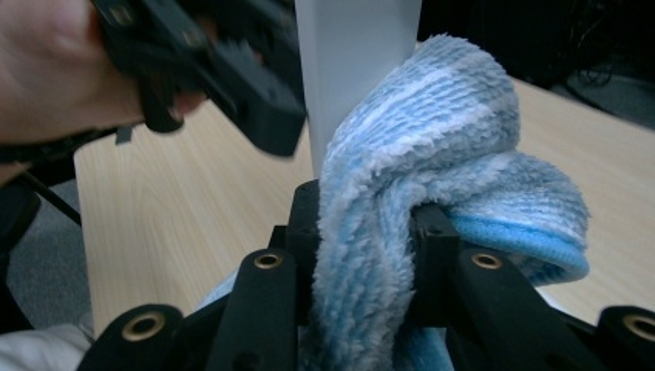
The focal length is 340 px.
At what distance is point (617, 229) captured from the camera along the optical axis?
29.8 centimetres

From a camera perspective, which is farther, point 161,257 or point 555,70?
point 555,70

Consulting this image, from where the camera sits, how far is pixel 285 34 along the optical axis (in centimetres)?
13.1

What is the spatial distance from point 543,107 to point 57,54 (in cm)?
51.0

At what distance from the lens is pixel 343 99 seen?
0.295 feet

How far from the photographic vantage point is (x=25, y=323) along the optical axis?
424mm

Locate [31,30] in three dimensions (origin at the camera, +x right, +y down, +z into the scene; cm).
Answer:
(-11.5, -6.1, 13.1)

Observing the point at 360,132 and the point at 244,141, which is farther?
the point at 244,141

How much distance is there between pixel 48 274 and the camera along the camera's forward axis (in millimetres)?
1126

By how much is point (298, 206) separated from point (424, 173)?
0.107ft

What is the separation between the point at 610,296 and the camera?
0.26 meters

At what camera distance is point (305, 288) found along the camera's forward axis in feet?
0.25

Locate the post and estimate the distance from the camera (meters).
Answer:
[348, 62], 0.085 meters

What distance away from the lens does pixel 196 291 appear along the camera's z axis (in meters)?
0.29

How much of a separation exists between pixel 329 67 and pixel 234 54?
1.64 inches

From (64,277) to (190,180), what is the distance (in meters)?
1.06

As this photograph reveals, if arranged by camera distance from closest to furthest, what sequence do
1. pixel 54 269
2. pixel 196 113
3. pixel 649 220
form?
1. pixel 649 220
2. pixel 196 113
3. pixel 54 269

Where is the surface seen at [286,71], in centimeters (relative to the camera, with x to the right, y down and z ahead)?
(-1.6, -4.5, 13.3)
